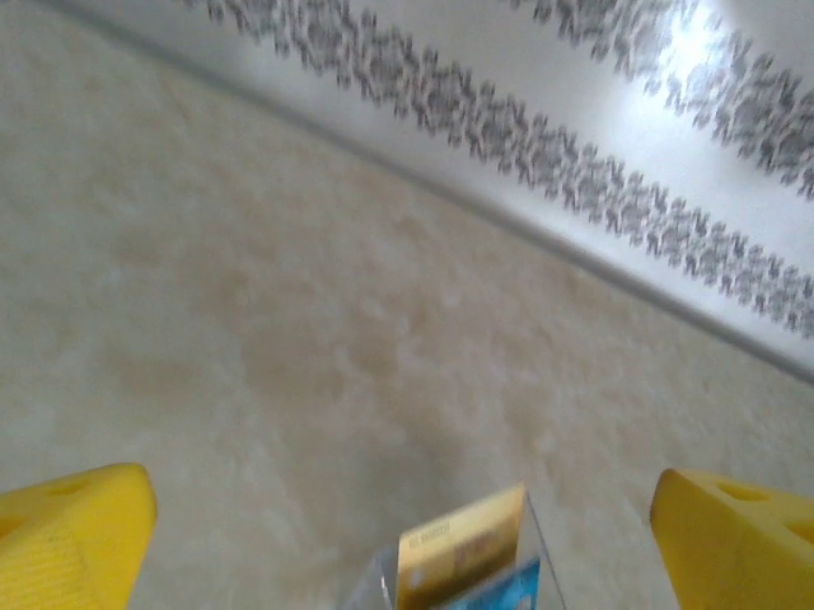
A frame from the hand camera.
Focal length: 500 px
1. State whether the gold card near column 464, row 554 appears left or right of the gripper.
right
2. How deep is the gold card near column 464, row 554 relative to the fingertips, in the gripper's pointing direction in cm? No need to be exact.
11
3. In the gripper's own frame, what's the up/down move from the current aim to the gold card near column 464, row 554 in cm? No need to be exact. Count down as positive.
+16
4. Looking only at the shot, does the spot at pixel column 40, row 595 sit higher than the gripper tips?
no
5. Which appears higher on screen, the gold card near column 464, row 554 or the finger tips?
the finger tips
